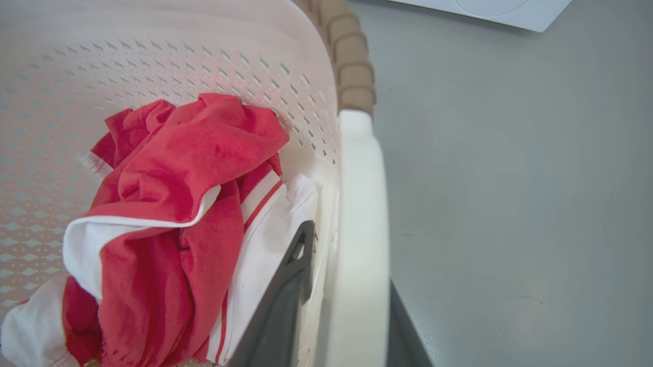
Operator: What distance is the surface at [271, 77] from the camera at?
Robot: 12.9 cm.
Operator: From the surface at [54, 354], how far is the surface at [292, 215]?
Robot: 14.2 cm.
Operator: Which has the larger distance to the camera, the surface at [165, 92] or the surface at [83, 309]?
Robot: The surface at [165, 92].
